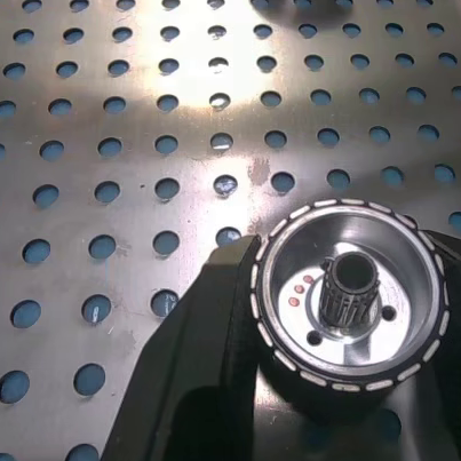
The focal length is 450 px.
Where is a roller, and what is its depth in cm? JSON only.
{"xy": [347, 309], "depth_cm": 8.5}
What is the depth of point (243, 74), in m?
0.139
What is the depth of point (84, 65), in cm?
13.8
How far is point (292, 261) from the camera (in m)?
0.096
